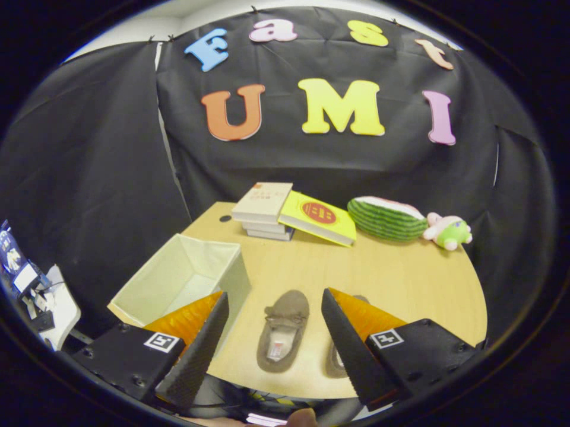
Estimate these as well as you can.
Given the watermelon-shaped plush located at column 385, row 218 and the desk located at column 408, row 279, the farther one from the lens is the watermelon-shaped plush.
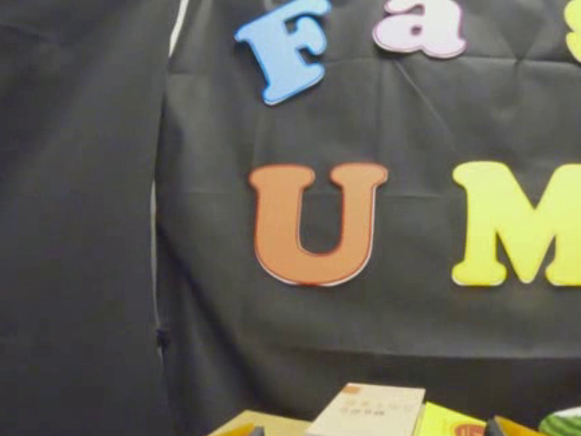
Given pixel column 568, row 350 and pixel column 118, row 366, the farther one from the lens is pixel column 118, row 366.
